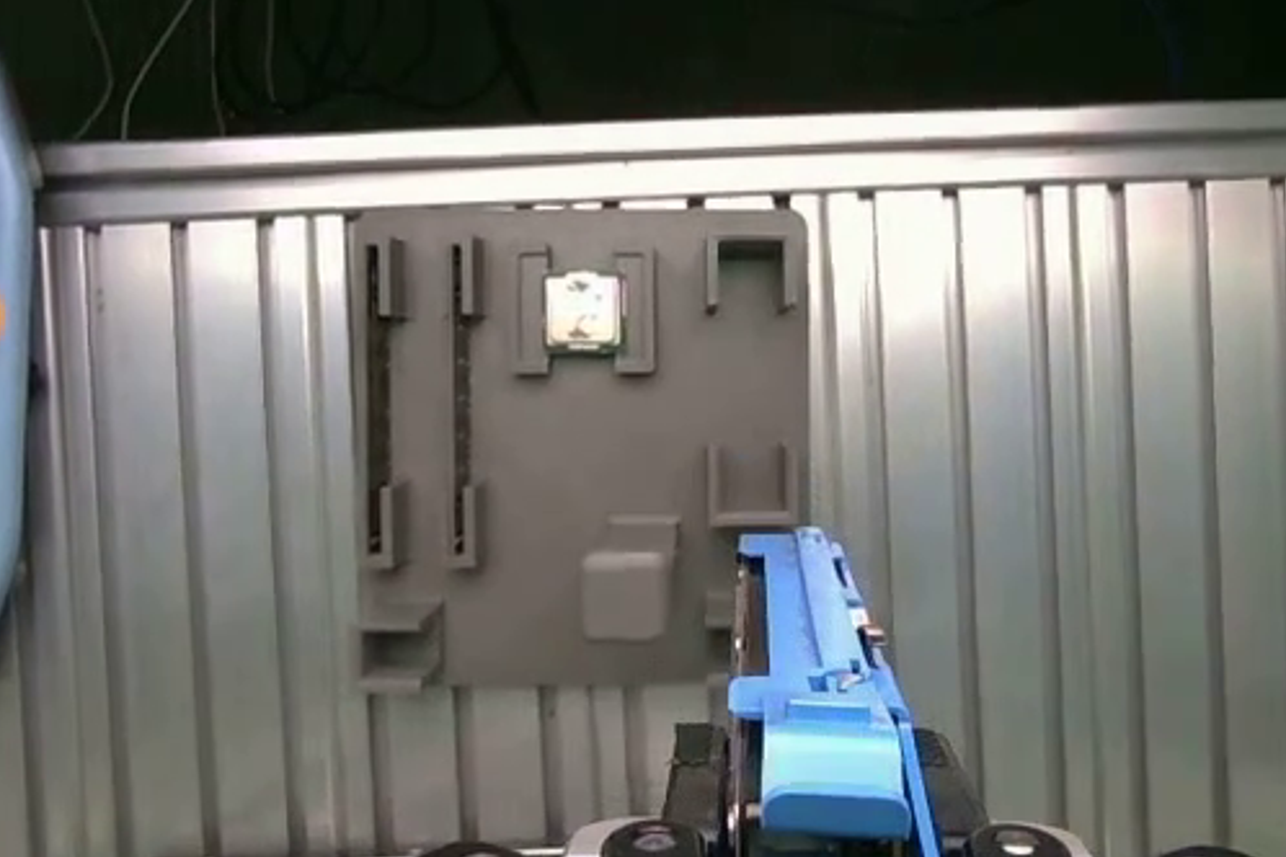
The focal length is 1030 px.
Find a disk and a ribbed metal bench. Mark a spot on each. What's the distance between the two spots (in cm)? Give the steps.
Disk: at (812, 654), depth ≈ 16.8 cm
Ribbed metal bench: at (1217, 520), depth ≈ 48.3 cm
Gap in the image plane ≈ 21.3 cm
Depth gap = 48.3 - 16.8 = 31.5 cm
Distance = √(gap in the image plane² + depth gap²) = √(21.3² + 31.5²) = 38.0 cm
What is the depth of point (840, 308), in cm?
47.6
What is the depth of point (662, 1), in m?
1.29
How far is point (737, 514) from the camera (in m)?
0.43
